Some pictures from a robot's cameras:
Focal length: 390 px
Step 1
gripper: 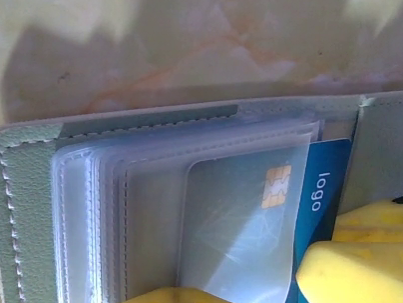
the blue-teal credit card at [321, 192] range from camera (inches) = 4.4
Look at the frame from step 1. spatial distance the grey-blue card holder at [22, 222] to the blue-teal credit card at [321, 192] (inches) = 3.1
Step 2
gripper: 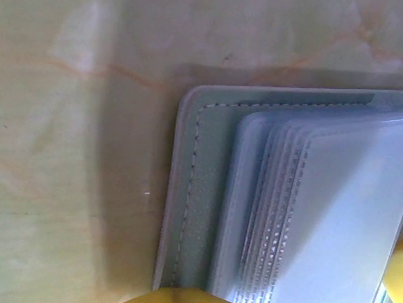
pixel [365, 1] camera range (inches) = 3.9
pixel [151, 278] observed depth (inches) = 3.6
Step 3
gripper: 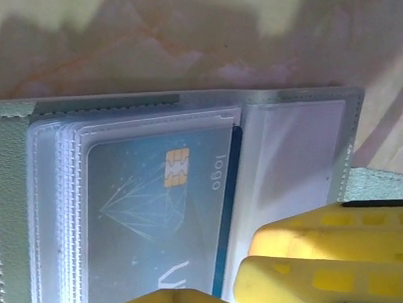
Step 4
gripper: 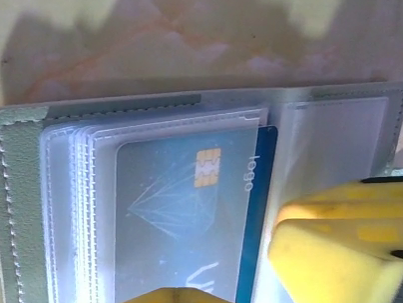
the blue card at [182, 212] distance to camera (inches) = 4.3
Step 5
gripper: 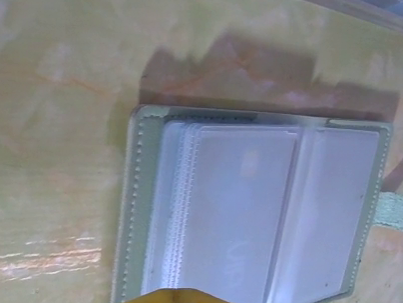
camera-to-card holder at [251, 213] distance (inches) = 6.3
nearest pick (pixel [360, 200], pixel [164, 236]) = pixel [164, 236]
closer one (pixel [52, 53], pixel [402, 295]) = pixel [52, 53]
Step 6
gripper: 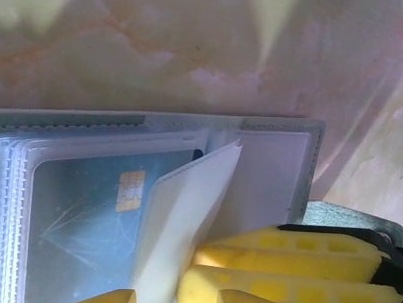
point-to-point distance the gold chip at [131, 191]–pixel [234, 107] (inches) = 2.2
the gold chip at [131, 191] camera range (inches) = 3.9
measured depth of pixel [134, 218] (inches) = 4.1
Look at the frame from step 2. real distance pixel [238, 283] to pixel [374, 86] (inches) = 2.6
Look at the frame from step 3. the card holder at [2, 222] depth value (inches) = 3.5
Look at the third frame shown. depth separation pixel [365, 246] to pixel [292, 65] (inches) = 1.1
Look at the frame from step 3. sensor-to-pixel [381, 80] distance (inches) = 7.9
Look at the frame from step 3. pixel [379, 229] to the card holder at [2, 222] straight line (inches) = 4.3
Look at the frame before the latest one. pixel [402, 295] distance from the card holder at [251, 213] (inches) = 8.2
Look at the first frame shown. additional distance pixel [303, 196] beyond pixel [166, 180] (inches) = 1.1
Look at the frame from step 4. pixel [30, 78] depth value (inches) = 3.5
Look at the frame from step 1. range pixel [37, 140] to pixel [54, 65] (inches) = 0.6
